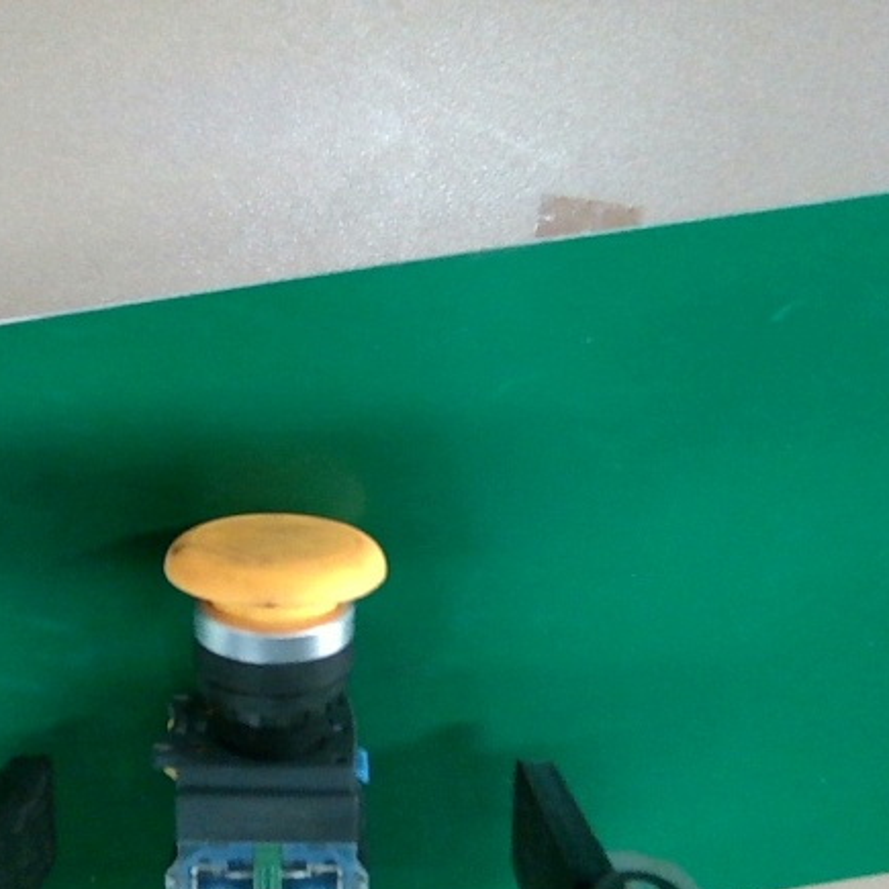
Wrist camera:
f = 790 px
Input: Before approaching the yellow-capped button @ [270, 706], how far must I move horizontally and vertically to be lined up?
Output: Left 0.002 m, up 0.027 m
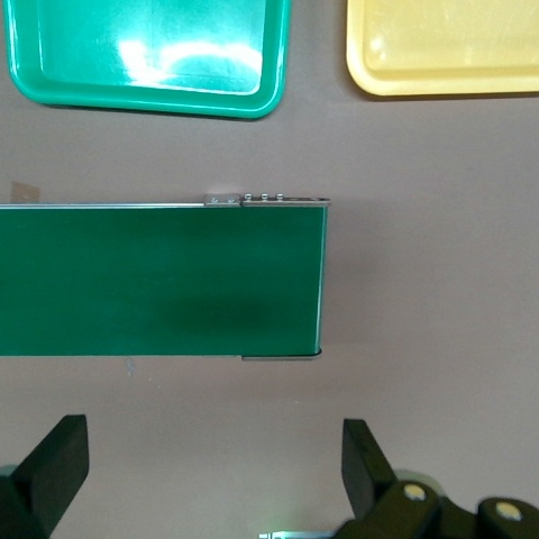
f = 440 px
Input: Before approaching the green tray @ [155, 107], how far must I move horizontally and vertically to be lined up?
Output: Left 0.073 m, up 0.184 m
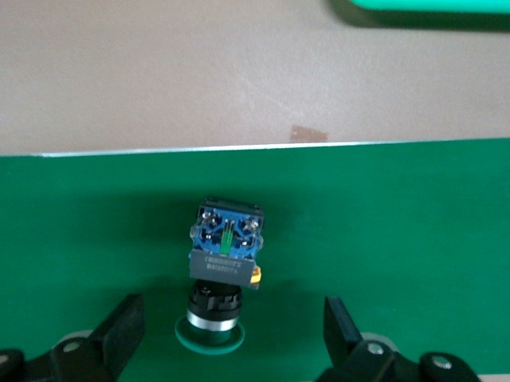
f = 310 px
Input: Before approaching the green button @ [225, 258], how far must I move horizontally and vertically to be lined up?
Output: Left 0.005 m, up 0.030 m
